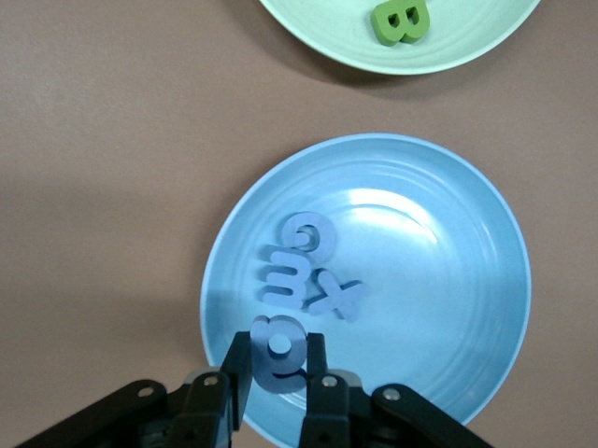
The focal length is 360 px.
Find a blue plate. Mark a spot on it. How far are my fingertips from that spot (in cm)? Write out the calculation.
Where the fingertips would meet: at (279, 364), depth: about 16.4 cm
Blue plate: at (428, 233), depth: about 22.7 cm
Ahead = object depth - fingertip depth = 22.7 - 16.4 = 6.3 cm
Right of the fingertips: about 9.0 cm
Down from the fingertips: about -5.9 cm
Total distance = sqrt(ahead^2 + right^2 + down^2) = sqrt(6.3^2 + 9.0^2 + (-5.9)^2) = 12.5 cm
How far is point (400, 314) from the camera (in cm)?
23.2
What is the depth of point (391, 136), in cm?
19.6
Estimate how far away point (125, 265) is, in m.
0.210
